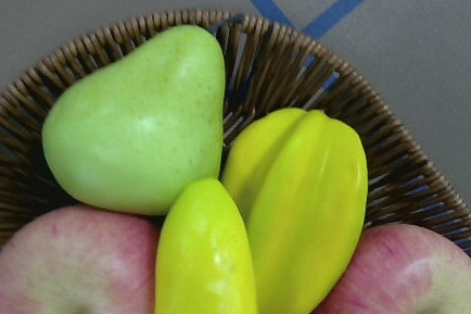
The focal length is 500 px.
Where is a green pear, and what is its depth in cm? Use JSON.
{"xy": [134, 133], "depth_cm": 19.7}
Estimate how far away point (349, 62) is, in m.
0.289
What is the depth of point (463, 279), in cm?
21.7
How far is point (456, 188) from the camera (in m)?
0.300
